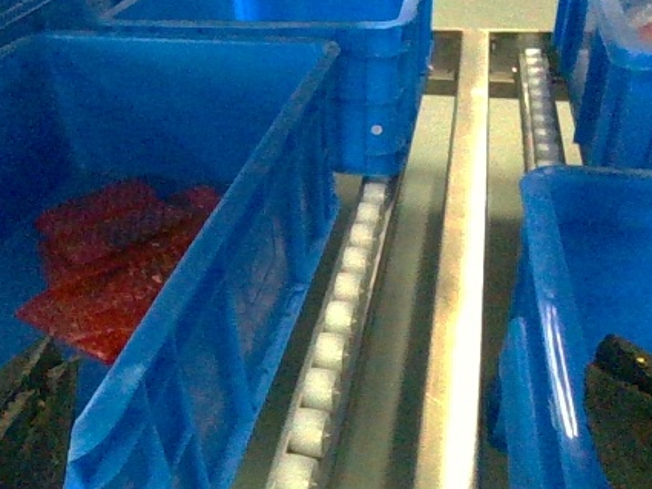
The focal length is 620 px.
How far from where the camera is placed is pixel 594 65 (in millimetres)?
594

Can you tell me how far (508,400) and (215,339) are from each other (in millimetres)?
158

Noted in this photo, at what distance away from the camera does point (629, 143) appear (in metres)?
0.52

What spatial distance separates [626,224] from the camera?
37.2cm

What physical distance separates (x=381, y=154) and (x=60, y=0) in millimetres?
470

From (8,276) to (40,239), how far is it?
5.3cm

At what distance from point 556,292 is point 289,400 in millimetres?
240

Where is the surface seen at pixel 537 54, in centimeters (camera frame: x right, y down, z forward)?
(28.9, -26.3, 86.5)

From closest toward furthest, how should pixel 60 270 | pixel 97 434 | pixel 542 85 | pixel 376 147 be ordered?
pixel 97 434, pixel 60 270, pixel 376 147, pixel 542 85

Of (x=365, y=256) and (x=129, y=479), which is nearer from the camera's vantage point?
(x=129, y=479)

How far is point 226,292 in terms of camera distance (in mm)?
339

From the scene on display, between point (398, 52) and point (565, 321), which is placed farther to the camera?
point (398, 52)

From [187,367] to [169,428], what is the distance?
0.098 ft

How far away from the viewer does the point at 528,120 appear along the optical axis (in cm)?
72.7

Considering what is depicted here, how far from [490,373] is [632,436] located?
37.4cm

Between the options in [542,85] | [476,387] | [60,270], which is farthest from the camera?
[542,85]

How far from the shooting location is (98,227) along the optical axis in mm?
559

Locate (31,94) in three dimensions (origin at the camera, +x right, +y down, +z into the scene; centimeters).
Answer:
(-30.2, -15.5, 60.7)

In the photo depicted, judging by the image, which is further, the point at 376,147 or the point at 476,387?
the point at 376,147

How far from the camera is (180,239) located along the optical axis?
0.55 meters

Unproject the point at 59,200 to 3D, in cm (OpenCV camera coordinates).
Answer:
(-28.4, -4.7, 63.7)

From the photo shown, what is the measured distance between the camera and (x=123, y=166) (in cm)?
67.2

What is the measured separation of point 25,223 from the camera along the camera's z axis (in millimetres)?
596
